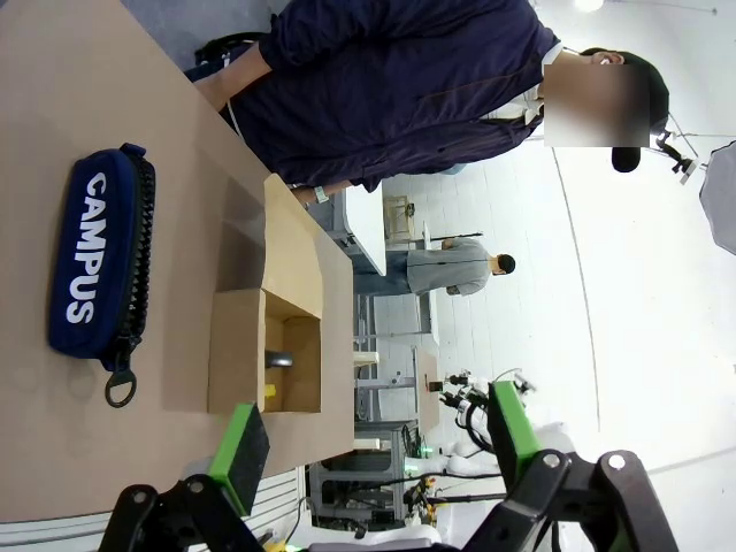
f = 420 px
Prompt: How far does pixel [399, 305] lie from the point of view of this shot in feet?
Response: Approximately 14.3 ft

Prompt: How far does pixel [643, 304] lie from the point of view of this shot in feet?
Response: Approximately 11.9 ft

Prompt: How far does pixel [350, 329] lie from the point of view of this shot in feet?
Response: Approximately 4.1 ft

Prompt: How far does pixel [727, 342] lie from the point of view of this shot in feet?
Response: Approximately 10.2 ft

